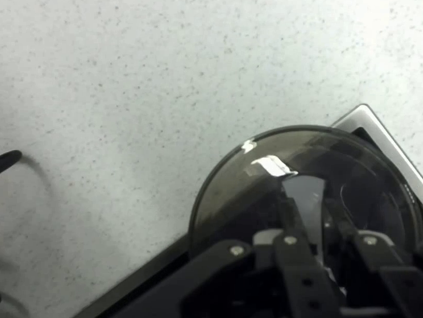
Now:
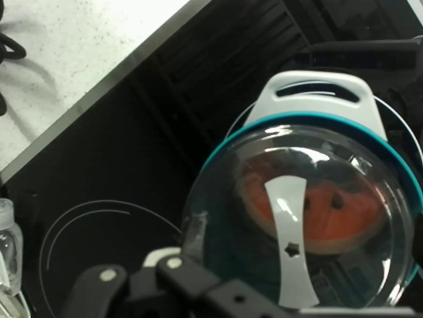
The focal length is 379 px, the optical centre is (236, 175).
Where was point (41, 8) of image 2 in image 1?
[15, 252]
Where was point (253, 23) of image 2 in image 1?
hidden
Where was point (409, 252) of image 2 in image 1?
on the gripper
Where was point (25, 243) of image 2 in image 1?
out of view
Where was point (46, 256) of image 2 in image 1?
out of view
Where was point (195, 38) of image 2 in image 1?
hidden
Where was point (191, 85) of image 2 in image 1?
out of view
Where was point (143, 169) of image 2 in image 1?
out of view
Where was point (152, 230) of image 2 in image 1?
out of view
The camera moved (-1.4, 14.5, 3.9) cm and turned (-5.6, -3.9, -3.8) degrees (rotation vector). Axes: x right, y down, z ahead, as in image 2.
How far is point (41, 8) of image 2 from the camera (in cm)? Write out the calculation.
In image 1: (15, 252)
Lens distortion: small
With the camera's turn undone = (15, 252) rotated by (5.6, 3.9, 3.8) degrees = (48, 199)
Disparity in y = 199 - 8 = 191 px
Pixels from centre = 199 - 175 = 24 px
Depth = (focal length · move down - pixels from centre · move ahead) / disparity = (379 · 14.5 - 24 · 3.9) / 191 = (5495.5 - 93.6) / 191 = 5401.9 / 191 = 28.3 cm
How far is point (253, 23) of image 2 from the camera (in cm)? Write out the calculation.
In image 1: hidden, so can't triangulate
Depth ≈ 24.5 cm
